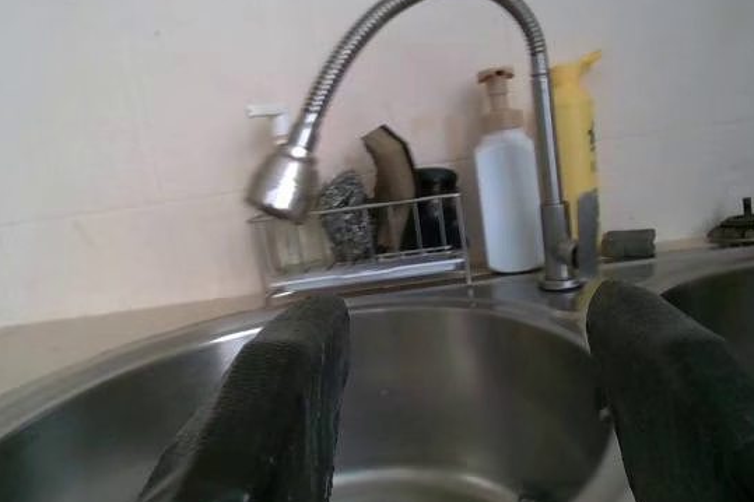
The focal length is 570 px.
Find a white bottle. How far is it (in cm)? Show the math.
Position in the image: (504, 153)
Edge pixels: (495, 69), (518, 272)
Apparent size = √((518 - 495)² + (272 - 69)²) = 204 px
True size ≈ 18.8 cm
Depth = focal length × true size / apparent size = 570 × 18.8 / 204 = 52.5 cm
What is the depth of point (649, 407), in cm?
7.5
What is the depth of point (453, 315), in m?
0.48
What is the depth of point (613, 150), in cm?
56.8
